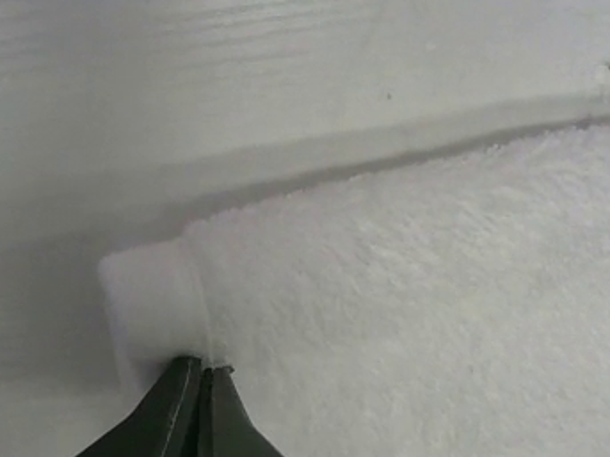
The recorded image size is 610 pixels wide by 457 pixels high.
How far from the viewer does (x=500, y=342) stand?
0.182m

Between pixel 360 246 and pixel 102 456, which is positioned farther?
pixel 360 246

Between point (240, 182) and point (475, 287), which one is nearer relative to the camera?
point (240, 182)

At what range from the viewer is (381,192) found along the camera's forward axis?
0.162 metres

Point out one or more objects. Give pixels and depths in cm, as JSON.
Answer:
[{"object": "terry cloth", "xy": [513, 345], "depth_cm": 18.4}]

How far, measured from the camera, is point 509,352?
184mm

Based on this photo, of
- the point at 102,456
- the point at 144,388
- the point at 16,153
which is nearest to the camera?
the point at 102,456

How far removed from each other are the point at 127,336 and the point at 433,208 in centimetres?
7.6

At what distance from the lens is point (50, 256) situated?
0.487 ft

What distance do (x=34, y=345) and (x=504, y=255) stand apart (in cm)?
11.3

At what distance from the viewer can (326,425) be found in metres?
0.174

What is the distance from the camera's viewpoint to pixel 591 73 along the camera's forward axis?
0.169 meters

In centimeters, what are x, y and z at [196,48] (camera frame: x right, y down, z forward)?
(-2.2, -3.6, 14.5)

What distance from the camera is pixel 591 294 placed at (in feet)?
0.609

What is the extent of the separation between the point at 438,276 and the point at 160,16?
8.6 centimetres

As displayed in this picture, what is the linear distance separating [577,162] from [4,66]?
128 mm

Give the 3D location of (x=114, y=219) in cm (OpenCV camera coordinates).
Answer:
(-4.1, -0.2, 15.0)

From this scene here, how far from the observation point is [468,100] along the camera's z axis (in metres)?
0.163
